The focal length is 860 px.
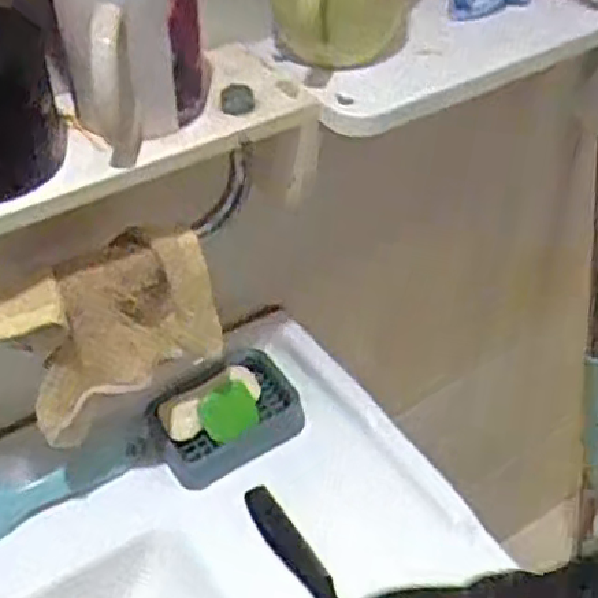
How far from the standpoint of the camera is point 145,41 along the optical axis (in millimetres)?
460

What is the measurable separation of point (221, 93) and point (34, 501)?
1.127 ft

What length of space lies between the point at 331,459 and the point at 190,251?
0.218 metres

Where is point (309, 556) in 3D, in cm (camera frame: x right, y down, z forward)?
(0.8, 19.1, 63.9)

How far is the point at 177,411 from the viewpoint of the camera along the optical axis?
0.690 meters

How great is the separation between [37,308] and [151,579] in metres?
0.247

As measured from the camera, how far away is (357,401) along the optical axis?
69.9 cm

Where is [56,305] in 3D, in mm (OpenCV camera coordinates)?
(-143, 4, 512)

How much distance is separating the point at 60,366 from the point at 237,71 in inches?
8.65

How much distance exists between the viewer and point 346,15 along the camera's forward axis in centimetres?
55.0

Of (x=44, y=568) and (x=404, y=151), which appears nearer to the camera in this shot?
(x=44, y=568)

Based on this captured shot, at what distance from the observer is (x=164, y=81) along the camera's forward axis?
0.482 meters

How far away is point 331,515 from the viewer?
0.650 metres

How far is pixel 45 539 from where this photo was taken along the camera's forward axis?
0.646 m

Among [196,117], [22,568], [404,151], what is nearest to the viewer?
[196,117]

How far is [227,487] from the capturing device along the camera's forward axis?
677 mm

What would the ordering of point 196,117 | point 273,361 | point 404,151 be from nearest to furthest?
point 196,117 < point 273,361 < point 404,151

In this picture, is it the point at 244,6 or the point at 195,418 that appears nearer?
the point at 244,6

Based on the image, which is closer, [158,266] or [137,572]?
[158,266]

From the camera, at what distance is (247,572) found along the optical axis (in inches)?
25.24

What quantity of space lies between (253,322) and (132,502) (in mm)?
185

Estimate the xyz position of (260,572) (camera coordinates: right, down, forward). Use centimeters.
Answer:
(-2.9, 20.3, 64.0)

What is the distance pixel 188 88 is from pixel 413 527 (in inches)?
13.72
